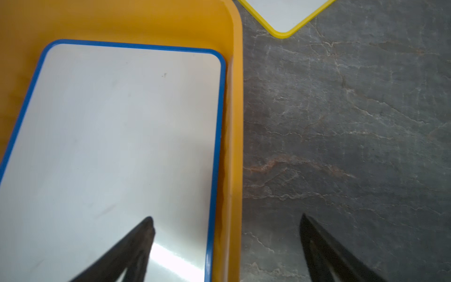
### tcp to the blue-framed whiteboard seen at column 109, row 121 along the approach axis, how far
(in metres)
0.100 m in the pointing direction.

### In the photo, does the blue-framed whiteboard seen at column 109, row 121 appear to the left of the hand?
Yes.

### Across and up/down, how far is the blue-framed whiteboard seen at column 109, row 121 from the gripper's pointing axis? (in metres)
Move the gripper 0.130 m left and 0.025 m up.

